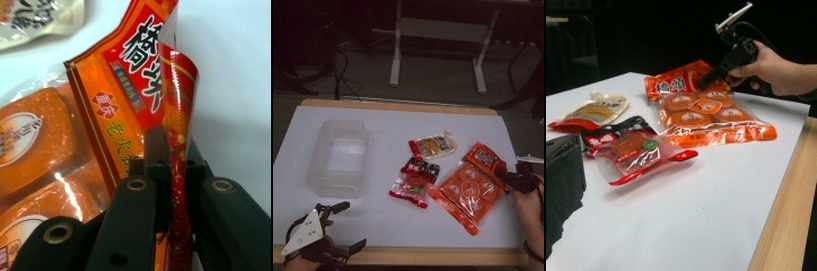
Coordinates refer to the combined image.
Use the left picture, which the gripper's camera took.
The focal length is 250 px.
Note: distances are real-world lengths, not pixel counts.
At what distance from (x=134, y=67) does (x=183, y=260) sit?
0.118 metres

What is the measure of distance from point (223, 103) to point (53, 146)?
0.332ft

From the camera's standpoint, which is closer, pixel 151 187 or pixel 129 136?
pixel 151 187

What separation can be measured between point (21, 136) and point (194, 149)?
10.1 cm

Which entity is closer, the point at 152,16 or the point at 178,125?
the point at 178,125

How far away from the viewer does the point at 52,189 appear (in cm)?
12.9

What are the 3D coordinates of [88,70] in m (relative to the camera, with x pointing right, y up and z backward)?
(-0.032, 0.045, -0.170)

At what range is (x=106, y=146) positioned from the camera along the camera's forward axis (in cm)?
14.3

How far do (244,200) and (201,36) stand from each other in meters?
0.139

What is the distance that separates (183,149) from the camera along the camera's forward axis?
84mm

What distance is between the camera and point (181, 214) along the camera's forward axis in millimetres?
77

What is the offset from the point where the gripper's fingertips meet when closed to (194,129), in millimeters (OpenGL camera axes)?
(23, 12, -27)

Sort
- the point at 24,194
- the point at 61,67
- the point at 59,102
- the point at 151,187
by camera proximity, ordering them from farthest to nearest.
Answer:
the point at 61,67 > the point at 59,102 > the point at 24,194 > the point at 151,187

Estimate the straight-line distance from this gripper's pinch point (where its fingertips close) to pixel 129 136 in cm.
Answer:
3.6

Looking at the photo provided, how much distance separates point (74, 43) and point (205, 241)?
18.3cm

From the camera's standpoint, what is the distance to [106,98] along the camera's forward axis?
6.16 inches

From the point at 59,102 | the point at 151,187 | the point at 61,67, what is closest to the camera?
the point at 151,187

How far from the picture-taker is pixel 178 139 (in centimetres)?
8.5

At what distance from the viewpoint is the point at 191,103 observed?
0.283 ft

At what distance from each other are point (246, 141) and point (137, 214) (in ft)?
0.298

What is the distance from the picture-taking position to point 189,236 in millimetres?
77

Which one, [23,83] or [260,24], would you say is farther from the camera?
[23,83]

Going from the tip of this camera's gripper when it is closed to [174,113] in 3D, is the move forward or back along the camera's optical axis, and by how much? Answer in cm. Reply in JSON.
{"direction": "back", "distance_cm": 2.6}

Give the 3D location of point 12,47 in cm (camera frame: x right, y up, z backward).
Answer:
(-10.8, 7.8, -21.7)

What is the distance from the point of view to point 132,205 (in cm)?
6.5

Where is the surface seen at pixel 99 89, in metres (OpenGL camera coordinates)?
(-0.023, 0.030, -0.160)

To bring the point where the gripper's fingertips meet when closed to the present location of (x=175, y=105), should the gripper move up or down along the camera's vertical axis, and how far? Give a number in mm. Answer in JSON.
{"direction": "up", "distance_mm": 19}
